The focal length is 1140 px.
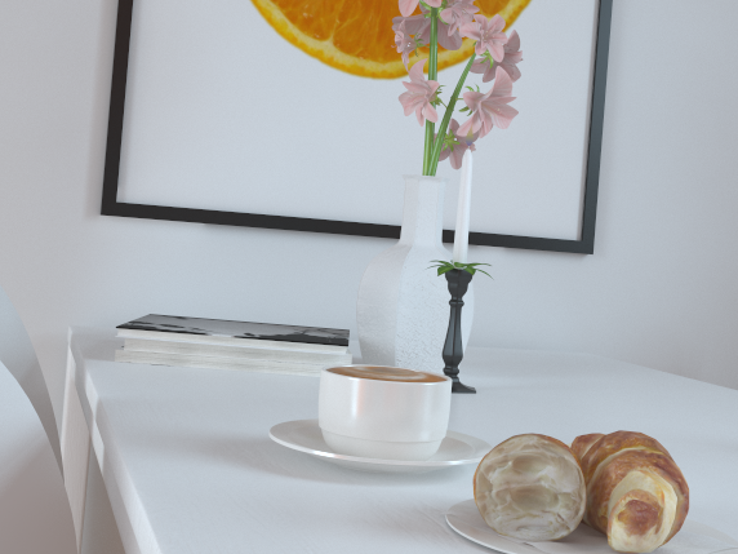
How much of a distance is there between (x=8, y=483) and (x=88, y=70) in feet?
2.91

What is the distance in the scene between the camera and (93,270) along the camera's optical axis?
5.51 feet

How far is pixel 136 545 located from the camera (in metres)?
0.73

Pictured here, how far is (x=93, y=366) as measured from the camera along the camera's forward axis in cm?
122

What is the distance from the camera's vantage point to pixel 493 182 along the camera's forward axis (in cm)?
184

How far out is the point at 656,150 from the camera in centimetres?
194

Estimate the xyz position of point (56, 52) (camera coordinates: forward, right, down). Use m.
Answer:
(1.65, -0.46, -0.33)

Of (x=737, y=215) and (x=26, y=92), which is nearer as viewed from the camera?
(x=26, y=92)

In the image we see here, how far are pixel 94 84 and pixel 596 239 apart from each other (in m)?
0.85

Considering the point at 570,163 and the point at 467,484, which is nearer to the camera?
the point at 467,484

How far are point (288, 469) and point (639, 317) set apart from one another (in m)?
1.28

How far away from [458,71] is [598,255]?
391 millimetres

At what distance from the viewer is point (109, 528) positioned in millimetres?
1708

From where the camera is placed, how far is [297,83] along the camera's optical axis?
1742 millimetres

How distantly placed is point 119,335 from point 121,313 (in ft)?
1.45

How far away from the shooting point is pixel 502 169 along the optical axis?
1848 millimetres

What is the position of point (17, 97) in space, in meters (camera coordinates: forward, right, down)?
(1.63, -0.51, -0.26)

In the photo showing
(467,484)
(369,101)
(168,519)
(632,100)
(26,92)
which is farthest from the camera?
(632,100)

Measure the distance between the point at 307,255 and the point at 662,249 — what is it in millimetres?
623

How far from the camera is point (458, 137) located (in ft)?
4.68

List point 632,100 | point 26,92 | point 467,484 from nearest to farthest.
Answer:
point 467,484, point 26,92, point 632,100

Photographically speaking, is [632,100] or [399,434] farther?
[632,100]

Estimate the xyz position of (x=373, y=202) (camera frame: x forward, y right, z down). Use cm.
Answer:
(179, 1, -12)
